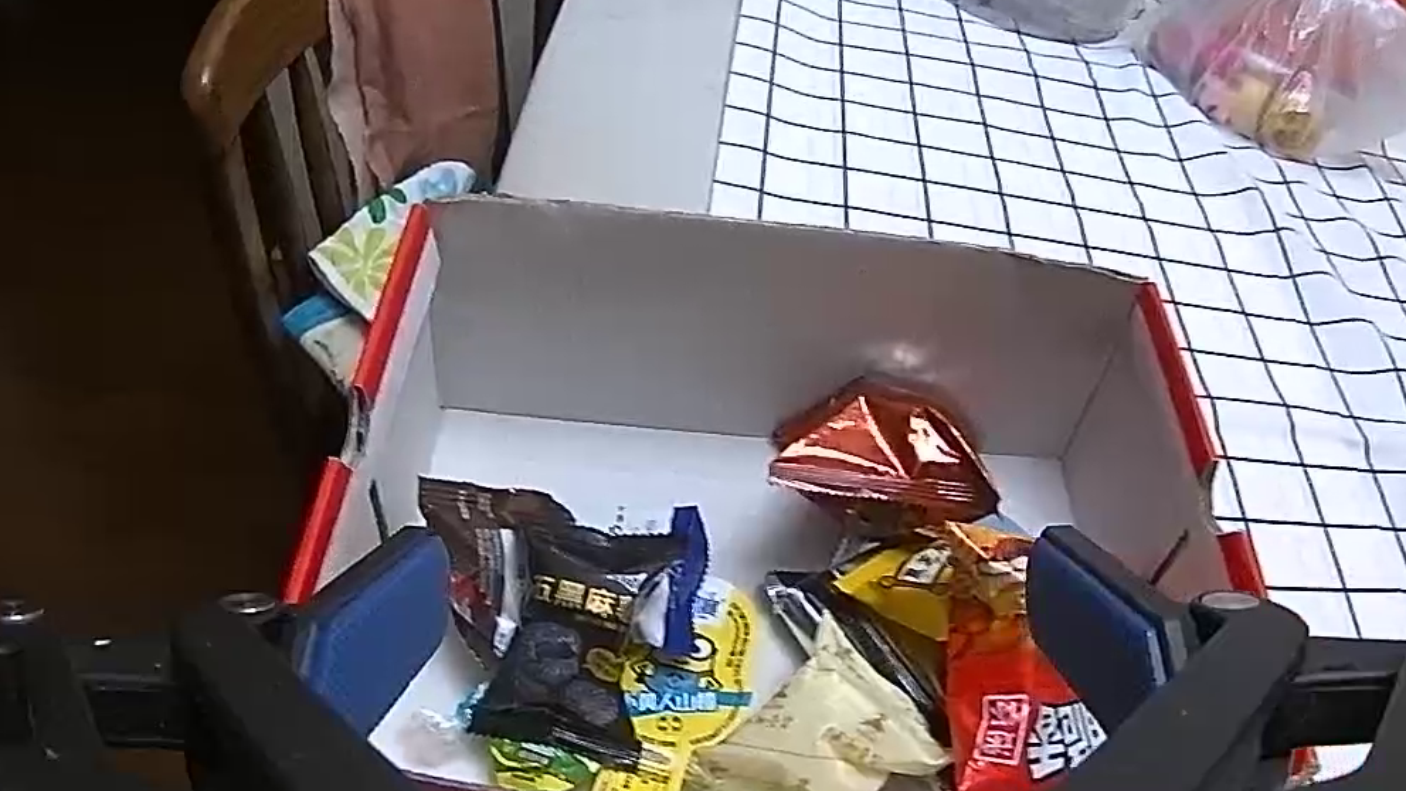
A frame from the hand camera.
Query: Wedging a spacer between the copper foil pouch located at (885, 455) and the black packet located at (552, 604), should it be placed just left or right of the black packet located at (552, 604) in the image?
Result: right
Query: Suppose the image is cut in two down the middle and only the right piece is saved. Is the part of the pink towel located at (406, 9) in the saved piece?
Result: no
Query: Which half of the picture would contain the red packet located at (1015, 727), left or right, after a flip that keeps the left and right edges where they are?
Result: right
